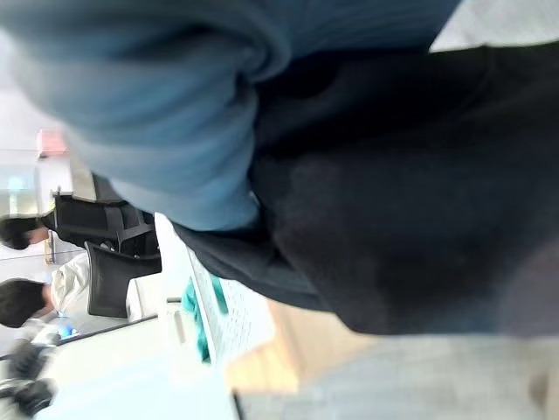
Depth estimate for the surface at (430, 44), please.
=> 2.8 inches, roughly.
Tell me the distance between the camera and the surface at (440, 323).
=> Depth: 3.1 inches.
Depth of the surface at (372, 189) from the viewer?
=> Roughly 2.9 inches.
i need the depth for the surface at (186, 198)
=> The surface at (186, 198) sits about 3.0 inches away.
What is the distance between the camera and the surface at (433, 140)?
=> Looks like 2.8 inches.
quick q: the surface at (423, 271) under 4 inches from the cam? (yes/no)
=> yes
